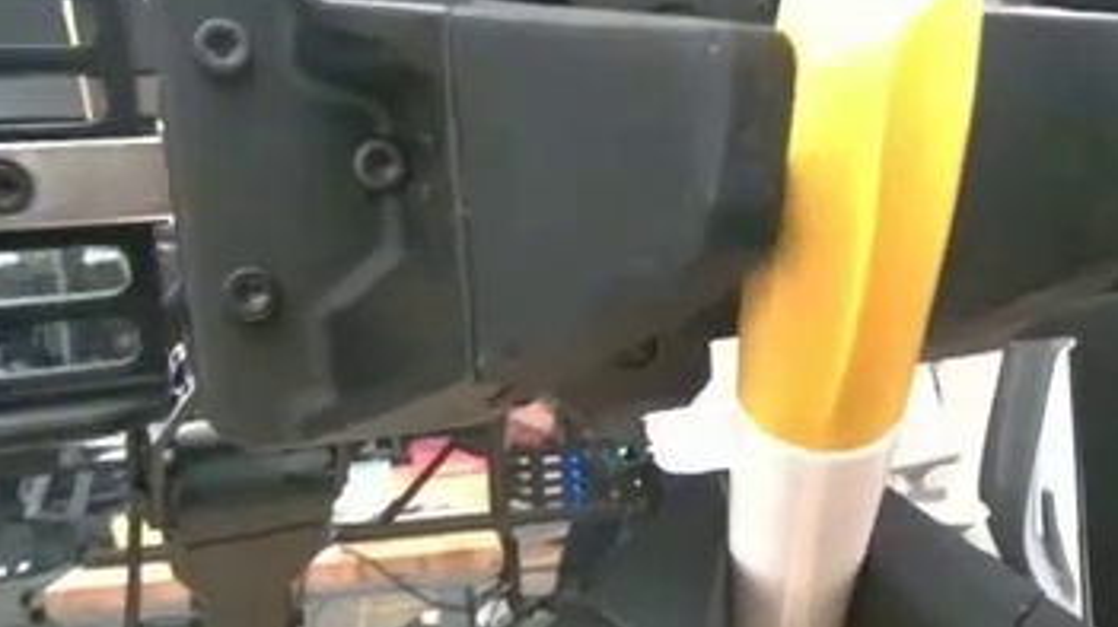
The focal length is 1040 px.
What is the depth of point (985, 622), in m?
0.07
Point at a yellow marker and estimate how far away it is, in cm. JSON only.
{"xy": [880, 14], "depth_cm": 6.3}
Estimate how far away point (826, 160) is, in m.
0.07
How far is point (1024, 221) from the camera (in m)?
0.09
